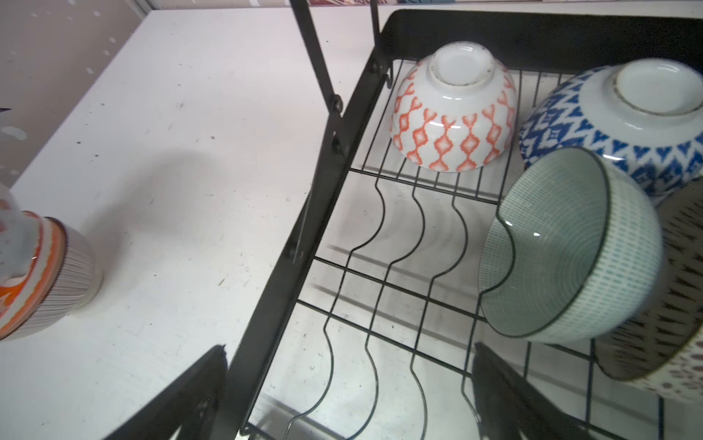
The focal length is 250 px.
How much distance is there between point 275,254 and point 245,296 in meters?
0.048

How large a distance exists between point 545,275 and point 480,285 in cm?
4.3

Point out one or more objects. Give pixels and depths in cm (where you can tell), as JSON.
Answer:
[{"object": "black dish rack", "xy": [304, 213]}, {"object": "grey-striped bowl", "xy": [72, 267], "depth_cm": 24.0}, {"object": "dark-dashed bowl", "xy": [665, 304]}, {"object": "orange-red diamond bowl", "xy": [452, 114], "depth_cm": 19.5}, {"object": "teal-green bowl", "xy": [563, 248], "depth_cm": 16.2}, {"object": "blue bowl", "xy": [616, 122], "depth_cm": 16.4}]

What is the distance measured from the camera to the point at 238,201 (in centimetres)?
29.3

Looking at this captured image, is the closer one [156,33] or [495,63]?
[495,63]

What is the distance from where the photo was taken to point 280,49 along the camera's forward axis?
1.256ft

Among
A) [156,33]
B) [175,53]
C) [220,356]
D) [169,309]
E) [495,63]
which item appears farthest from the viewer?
[156,33]

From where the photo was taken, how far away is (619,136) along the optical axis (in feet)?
0.535

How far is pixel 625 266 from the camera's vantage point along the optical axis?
0.103 m

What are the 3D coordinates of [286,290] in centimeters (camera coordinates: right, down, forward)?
(-4.7, 5.2, 18.6)

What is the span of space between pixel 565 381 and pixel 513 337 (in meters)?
0.087

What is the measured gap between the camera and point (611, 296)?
0.346 ft

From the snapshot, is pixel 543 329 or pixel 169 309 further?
pixel 169 309

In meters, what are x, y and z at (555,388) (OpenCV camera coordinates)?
(0.147, 0.114, 0.175)

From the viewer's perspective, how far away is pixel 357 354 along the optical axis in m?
0.209

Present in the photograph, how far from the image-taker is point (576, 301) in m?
0.107

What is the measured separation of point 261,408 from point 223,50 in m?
0.476

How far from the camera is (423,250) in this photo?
228 millimetres
